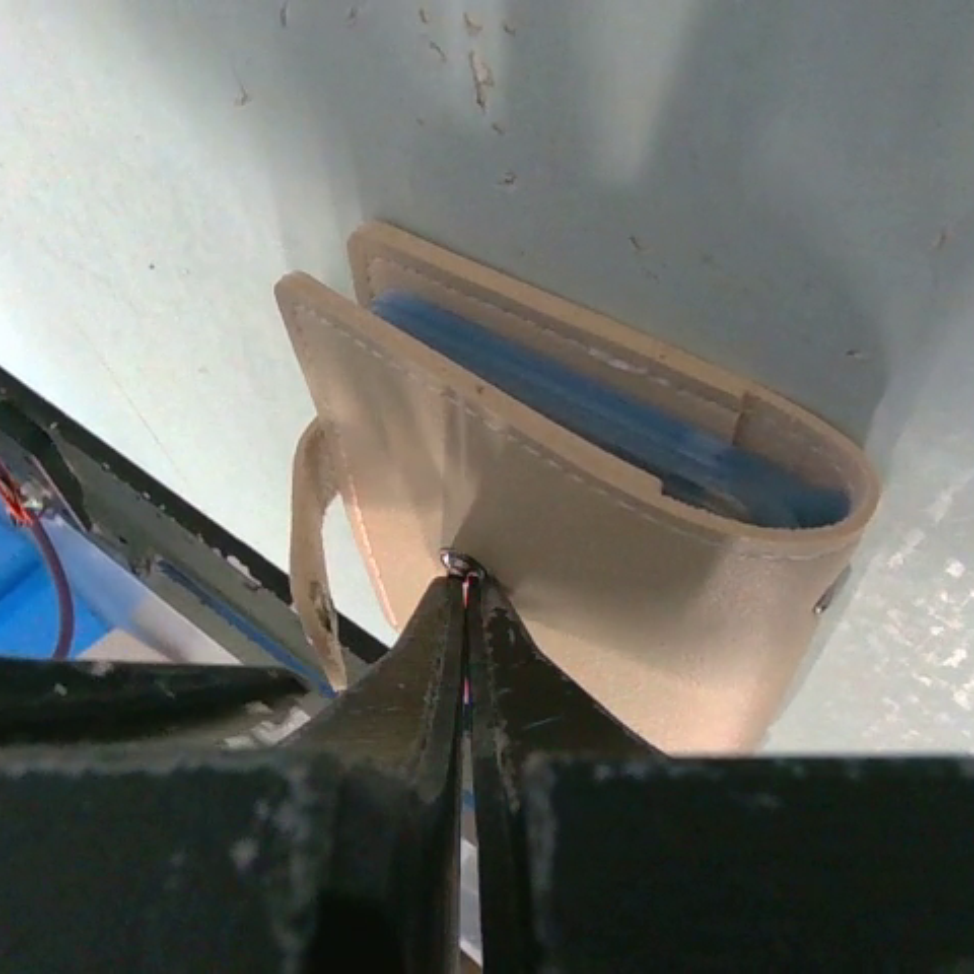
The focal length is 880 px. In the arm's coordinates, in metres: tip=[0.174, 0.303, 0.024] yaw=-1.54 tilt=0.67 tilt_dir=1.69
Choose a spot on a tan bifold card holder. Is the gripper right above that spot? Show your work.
Tan bifold card holder: at (670, 597)
Going straight down, the gripper lands at: (518, 536)
Offset right in the image ≈ 0.032 m
Offset up in the image ≈ 0.035 m, ignoring height (the point only appears below the landing spot because of the viewpoint)
Image right, in the arm's axes = (cos(yaw), sin(yaw)) = (cos(-1.54), sin(-1.54)) = (0.031, -1.000)
Image up, in the arm's axes = (-sin(yaw), cos(yaw)) = (1.000, 0.031)
Move = offset right × image right + offset up × image up = 0.032 × (0.031, -1.000) + 0.035 × (1.000, 0.031) = (0.036, -0.031) m
Goal = tip + move = (0.174, 0.303) + (0.036, -0.031) = (0.210, 0.272) m
Length of the move = √(0.036² + (-0.031)²) = 0.048 m
Lined up (within 0.02 m)? 0.048 ≥ 0.02, so no
